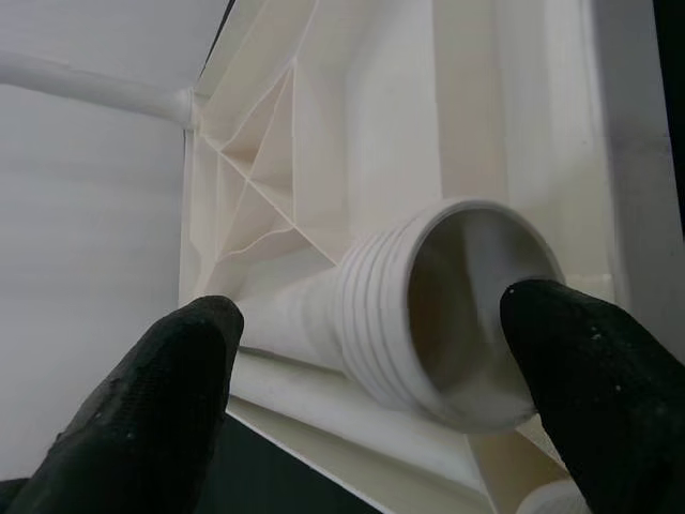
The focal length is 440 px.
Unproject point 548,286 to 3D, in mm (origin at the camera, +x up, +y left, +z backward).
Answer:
(-6, -41, -87)

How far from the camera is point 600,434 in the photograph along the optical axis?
0.07 m

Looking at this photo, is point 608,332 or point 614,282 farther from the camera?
point 614,282

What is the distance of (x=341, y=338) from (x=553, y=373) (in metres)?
0.04

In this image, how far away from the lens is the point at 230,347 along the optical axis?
0.300 ft

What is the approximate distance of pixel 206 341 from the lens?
0.08 metres

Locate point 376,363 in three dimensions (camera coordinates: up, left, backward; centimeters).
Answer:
(-2.1, -0.6, -8.4)

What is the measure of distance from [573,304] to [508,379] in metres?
0.03

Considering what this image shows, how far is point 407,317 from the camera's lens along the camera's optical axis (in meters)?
0.08

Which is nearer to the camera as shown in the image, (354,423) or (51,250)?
(354,423)

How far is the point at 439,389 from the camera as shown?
8.8 centimetres

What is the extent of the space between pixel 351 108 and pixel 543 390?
160 millimetres

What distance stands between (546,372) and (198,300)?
73mm

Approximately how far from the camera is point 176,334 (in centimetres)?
7.4

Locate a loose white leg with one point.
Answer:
(428,311)

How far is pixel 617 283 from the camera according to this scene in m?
0.10

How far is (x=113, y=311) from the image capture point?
594mm

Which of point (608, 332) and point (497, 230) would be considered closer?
point (608, 332)
